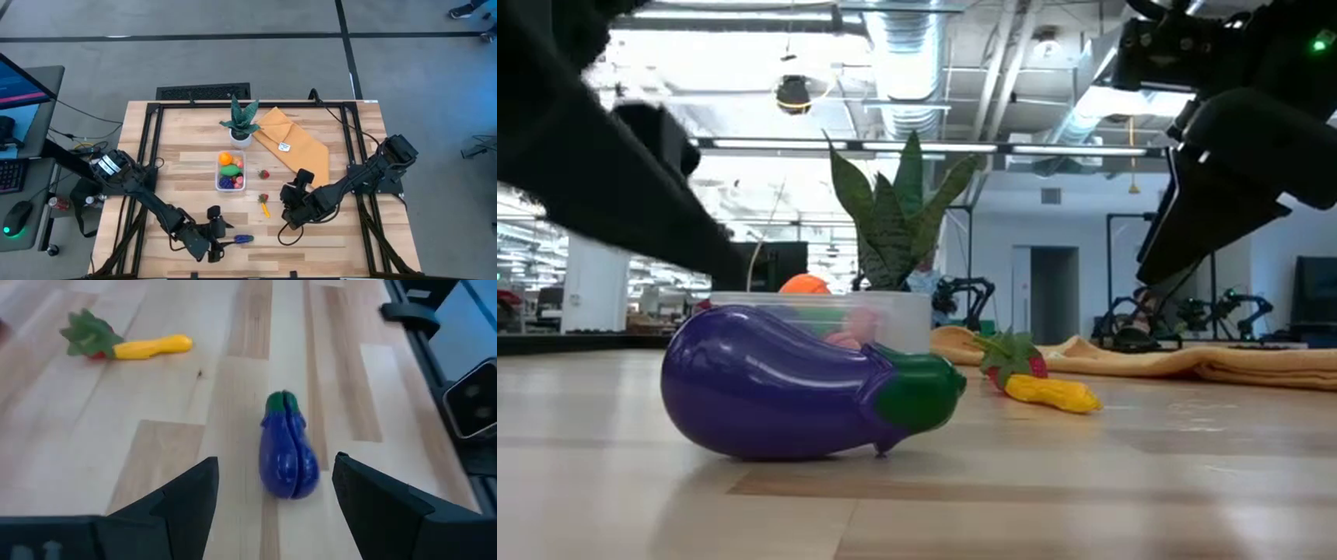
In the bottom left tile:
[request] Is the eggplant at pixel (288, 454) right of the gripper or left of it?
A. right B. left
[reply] A
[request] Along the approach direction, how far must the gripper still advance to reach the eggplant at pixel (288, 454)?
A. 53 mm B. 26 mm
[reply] B
